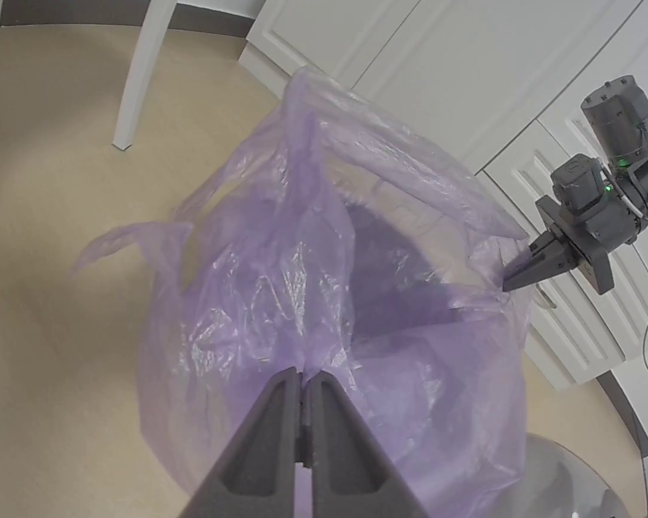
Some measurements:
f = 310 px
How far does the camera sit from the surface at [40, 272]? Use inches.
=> It's 11 inches away.
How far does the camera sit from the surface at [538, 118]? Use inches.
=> It's 24 inches away.
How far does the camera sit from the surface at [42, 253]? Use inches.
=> It's 11 inches away.
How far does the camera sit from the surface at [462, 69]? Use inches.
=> It's 25 inches away.
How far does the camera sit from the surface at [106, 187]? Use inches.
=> It's 15 inches away.
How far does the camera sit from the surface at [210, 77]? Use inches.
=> It's 28 inches away.
